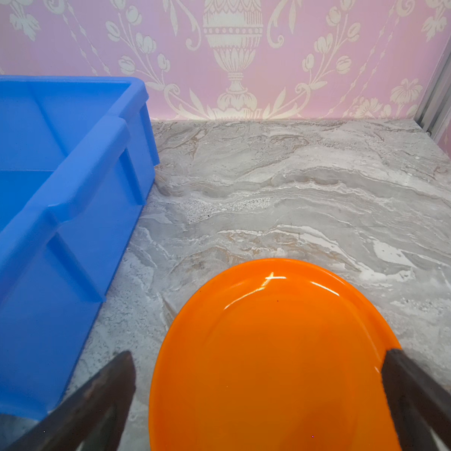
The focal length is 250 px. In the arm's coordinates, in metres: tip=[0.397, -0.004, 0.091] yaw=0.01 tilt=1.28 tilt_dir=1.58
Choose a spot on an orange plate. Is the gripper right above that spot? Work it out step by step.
Orange plate: pixel (270, 351)
Spot straight below the gripper: (254, 415)
Offset right in the picture ≈ 0.010 m
Offset up in the picture ≈ 0.033 m
Picture right, in the arm's axes = (cos(yaw), sin(yaw)) = (cos(0.01), sin(0.01)) = (1.000, 0.010)
Picture up, in the arm's axes = (-sin(yaw), cos(yaw)) = (-0.010, 1.000)
Move = offset right × picture right + offset up × picture up = 0.010 × (1.000, 0.010) + 0.033 × (-0.010, 1.000) = (0.010, 0.033) m
New position = tip + move = (0.397, -0.004) + (0.010, 0.033) = (0.407, 0.029) m
Distance to move = √(0.010² + 0.033²) = 0.034 m
Lined up (within 0.02 m)? 0.034 ≥ 0.02, so no
